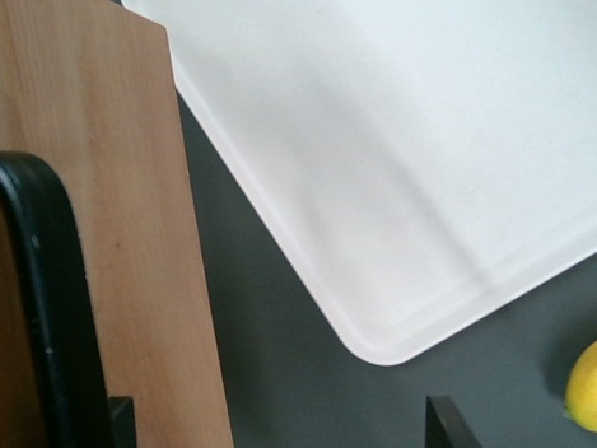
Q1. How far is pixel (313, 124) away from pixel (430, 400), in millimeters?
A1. approx. 255 millimeters

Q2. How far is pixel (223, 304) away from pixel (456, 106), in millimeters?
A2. approx. 234 millimeters

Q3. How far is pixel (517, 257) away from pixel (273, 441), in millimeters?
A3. approx. 241 millimeters

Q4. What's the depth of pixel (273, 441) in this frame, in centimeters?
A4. approx. 39.7 centimeters

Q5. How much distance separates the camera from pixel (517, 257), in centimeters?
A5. approx. 30.9 centimeters

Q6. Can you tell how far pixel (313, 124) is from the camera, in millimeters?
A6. approx. 355 millimeters

